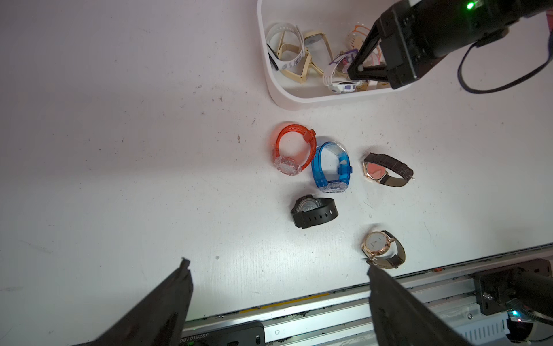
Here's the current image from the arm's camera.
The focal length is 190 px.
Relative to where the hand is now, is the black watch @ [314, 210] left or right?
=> right
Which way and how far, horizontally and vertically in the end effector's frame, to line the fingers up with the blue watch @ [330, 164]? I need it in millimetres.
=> 90 mm right, 52 mm down
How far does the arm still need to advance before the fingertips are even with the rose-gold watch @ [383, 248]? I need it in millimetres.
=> 149 mm
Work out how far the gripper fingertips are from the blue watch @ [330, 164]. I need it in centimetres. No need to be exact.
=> 25 cm
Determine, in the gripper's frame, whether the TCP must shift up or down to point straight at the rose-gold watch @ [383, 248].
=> down
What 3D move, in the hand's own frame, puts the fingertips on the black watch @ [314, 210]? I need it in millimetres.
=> 49 mm right, 71 mm down, 143 mm forward
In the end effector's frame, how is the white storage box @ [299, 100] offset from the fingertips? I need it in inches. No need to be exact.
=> 1 in right, 2 in up, 8 in forward
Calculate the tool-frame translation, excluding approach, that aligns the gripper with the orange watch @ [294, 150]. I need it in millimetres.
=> 28 mm right, 27 mm down
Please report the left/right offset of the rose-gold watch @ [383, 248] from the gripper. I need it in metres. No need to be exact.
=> 0.16 m right
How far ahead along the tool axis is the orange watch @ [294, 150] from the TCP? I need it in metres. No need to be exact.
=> 0.23 m
